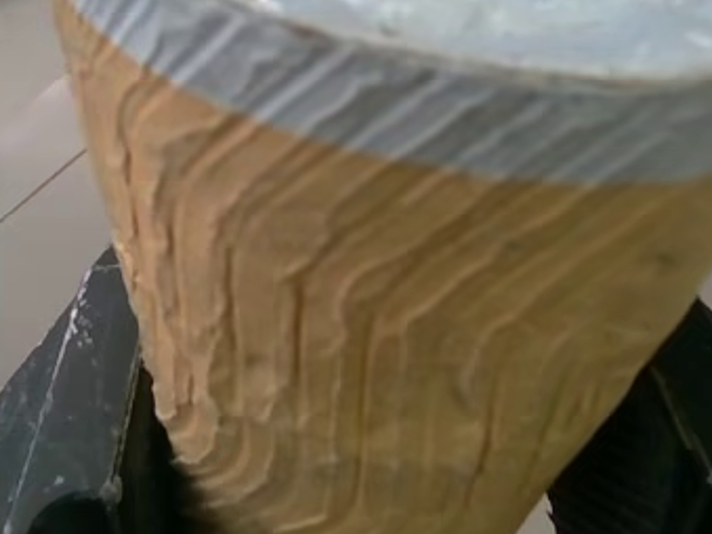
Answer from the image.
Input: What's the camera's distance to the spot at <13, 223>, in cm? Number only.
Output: 17.5
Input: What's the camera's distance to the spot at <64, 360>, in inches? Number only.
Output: 2.5
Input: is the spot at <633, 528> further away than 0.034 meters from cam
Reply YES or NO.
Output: YES
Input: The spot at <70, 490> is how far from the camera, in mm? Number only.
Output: 55
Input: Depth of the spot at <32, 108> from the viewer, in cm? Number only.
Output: 20.2
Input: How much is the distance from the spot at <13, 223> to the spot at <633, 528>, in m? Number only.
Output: 0.147
